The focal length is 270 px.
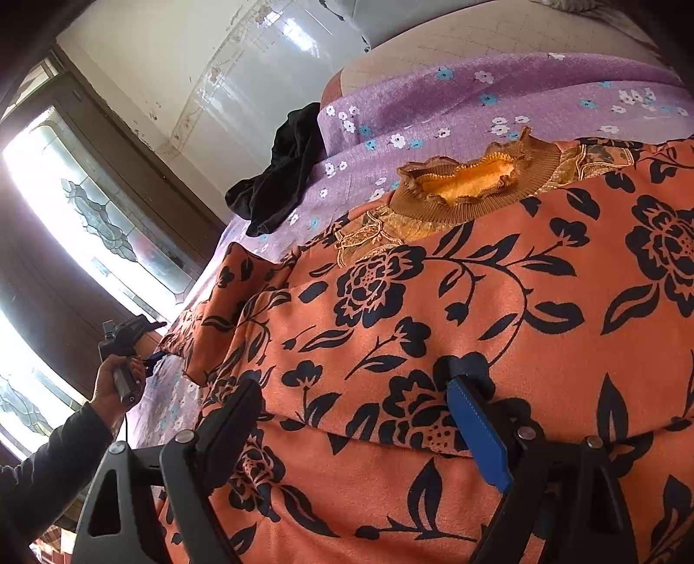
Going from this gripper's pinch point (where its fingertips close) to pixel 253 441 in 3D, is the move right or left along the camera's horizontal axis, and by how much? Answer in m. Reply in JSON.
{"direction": "left", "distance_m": 0.065}

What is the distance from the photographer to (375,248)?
8.43 inches

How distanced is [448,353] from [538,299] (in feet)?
0.165

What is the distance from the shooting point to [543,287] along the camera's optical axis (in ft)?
0.325

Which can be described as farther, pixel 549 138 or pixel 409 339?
pixel 549 138

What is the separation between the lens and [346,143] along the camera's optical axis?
41.8 cm

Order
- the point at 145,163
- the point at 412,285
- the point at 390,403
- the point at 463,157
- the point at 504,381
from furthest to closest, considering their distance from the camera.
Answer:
the point at 145,163 → the point at 463,157 → the point at 412,285 → the point at 390,403 → the point at 504,381

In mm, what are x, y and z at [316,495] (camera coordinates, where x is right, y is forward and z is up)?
(-17, 104, -92)

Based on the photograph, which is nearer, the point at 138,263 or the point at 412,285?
the point at 412,285

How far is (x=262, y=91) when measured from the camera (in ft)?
3.854

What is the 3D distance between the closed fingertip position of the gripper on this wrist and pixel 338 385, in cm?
1.5

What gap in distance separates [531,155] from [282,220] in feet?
1.373

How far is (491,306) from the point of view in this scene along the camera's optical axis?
0.116 m

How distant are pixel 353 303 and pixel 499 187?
13.4 cm

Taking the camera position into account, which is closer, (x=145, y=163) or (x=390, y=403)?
(x=390, y=403)

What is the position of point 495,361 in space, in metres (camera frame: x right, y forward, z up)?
(0.061, 0.101, -0.024)

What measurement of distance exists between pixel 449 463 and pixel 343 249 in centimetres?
20.4

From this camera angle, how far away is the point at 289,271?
0.290 m

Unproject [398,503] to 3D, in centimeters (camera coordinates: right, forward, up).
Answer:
(1.9, 8.4, -8.0)

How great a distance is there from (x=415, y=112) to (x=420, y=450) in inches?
16.26

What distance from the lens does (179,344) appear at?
0.421 meters

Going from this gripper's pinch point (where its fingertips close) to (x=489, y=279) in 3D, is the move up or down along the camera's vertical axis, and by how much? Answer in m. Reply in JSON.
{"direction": "up", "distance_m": 0.050}

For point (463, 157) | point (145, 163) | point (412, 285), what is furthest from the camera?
point (145, 163)

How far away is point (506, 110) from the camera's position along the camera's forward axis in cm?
22.8

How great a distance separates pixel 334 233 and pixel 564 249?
0.224 metres

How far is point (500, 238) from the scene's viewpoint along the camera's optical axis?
0.132m

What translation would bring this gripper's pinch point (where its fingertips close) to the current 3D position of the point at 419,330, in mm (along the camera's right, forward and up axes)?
(34, 5, 23)
